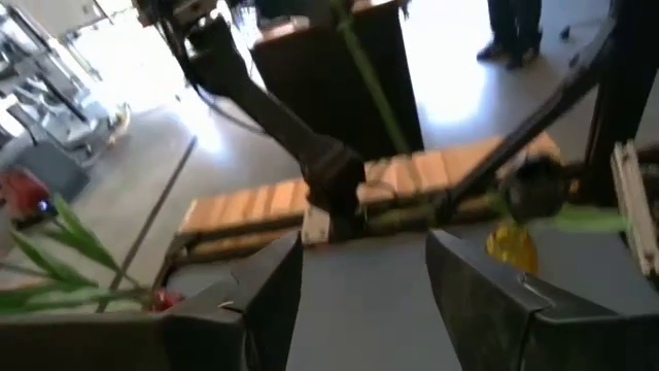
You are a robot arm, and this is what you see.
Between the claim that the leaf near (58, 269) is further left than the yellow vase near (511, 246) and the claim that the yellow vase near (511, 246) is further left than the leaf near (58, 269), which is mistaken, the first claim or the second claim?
the second claim

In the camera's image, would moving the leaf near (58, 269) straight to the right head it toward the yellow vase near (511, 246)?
yes

